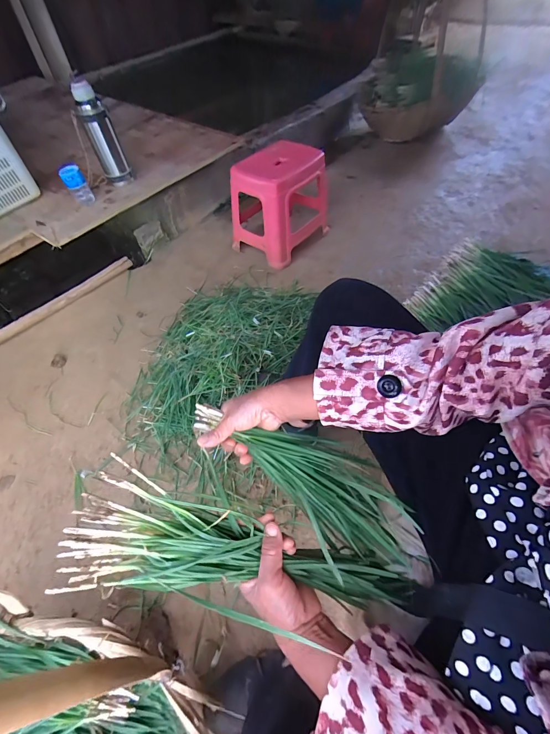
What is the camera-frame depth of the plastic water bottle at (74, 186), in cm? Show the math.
Edge pixels: (65, 165), (87, 203)
Physical size across the view: about 15.5 cm
Size in pixels = sqrt((87 - 65)^2 + (203 - 165)^2) = 44 px
Focal length: about 310 px
Distance from the camera = focal length * physical size / size in pixels = 310 * 15.5 / 44 = 109.2 cm
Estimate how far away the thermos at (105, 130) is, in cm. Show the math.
Edge pixels: (73, 77), (125, 181)
Physical size across the view: about 40.4 cm
Size in pixels = sqrt((125 - 73)^2 + (181 - 77)^2) = 116 px
Distance from the camera = focal length * physical size / size in pixels = 310 * 40.4 / 116 = 108.0 cm
